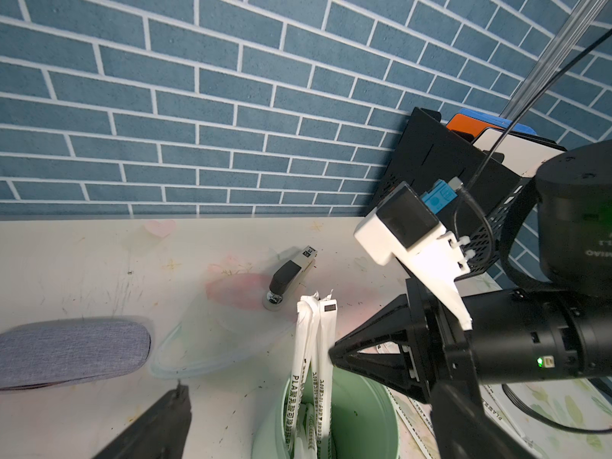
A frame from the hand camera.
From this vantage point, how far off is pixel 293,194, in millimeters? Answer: Around 628 mm.
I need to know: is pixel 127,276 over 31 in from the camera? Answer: No.
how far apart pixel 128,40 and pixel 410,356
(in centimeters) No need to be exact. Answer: Around 48 cm.
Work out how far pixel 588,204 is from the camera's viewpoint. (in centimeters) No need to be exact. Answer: Around 12 cm.
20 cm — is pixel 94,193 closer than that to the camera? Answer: No.
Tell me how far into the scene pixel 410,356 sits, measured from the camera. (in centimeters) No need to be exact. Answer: Around 17 cm.
